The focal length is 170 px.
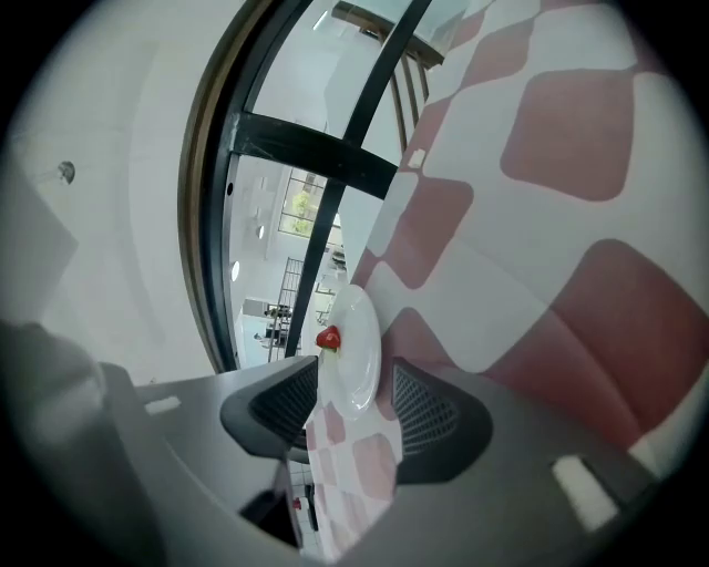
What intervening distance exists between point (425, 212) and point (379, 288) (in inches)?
3.42

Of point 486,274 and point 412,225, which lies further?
point 412,225

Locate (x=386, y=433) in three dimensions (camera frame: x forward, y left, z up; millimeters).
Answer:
(114, -25, -133)

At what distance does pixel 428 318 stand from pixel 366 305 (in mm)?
83

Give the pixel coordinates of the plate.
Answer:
(355,359)

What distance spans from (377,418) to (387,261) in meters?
0.15

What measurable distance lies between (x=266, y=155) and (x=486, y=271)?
303 millimetres

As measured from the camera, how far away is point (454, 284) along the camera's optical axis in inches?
3.72

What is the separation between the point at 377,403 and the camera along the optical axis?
13.6 cm

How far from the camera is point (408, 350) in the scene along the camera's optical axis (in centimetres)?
11.9

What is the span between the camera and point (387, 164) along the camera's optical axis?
0.814 feet

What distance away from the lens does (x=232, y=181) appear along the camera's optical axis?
216 millimetres

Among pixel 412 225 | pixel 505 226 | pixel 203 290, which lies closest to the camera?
pixel 505 226

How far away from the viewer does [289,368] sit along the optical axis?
0.242ft

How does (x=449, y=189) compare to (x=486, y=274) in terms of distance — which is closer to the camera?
(x=486, y=274)

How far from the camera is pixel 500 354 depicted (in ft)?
0.20

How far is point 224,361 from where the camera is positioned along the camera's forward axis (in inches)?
16.00

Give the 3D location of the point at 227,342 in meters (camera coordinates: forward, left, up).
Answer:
(0.382, 0.357, -0.175)
